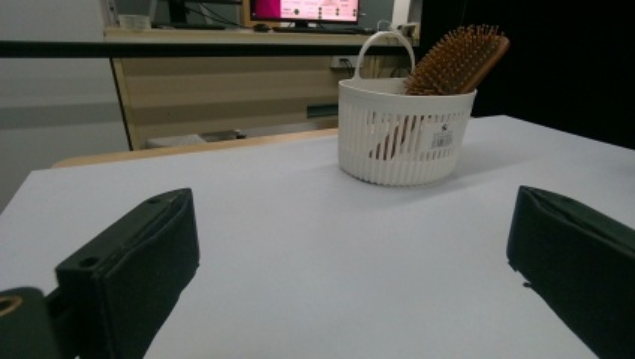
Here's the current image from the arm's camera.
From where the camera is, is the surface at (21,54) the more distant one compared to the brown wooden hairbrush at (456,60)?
yes
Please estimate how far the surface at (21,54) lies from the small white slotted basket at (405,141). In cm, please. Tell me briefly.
~101.8 centimeters
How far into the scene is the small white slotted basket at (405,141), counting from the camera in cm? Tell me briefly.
33.0 centimeters.
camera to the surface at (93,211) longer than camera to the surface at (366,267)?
yes
